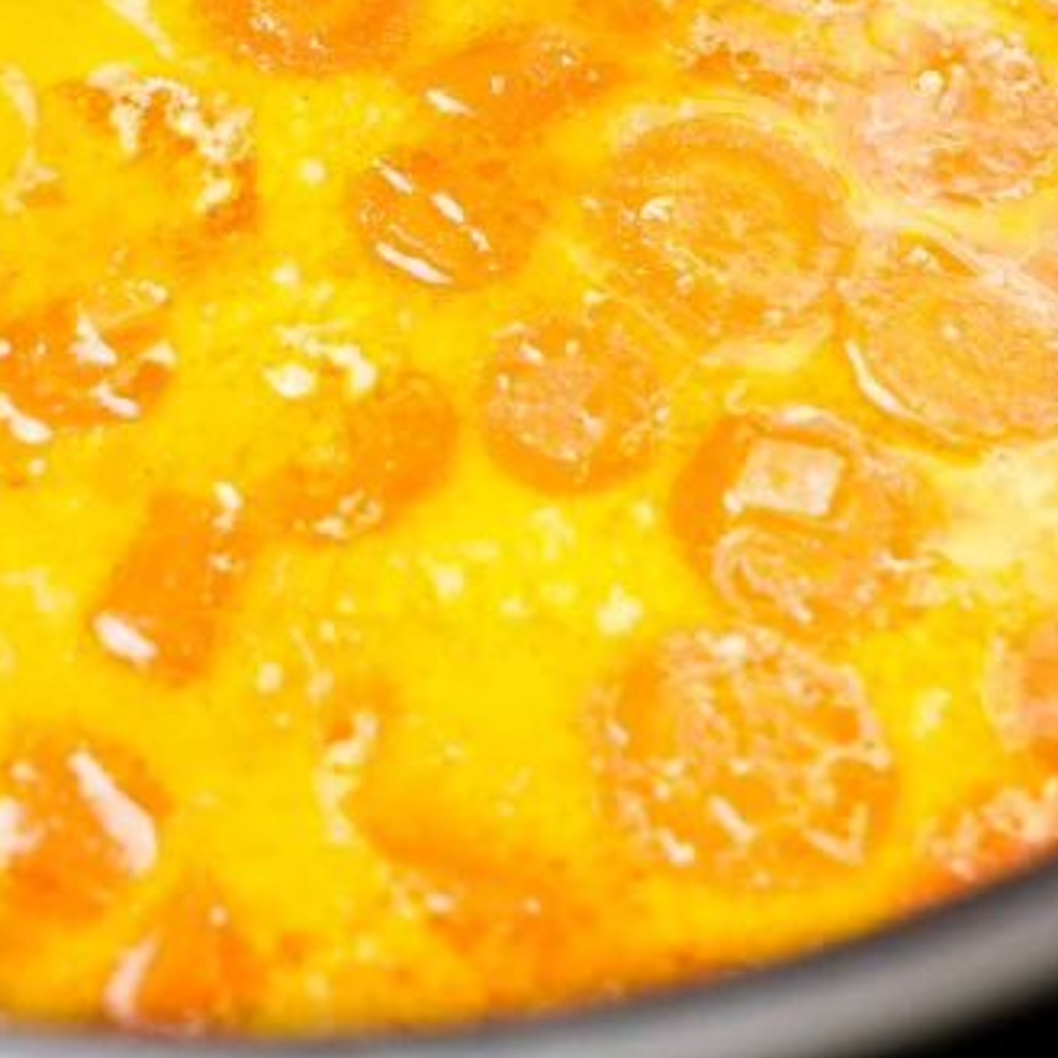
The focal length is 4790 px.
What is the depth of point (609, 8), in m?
0.473
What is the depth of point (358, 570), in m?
0.426
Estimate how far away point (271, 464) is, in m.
0.434
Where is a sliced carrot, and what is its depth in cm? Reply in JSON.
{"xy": [744, 760], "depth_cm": 41.3}
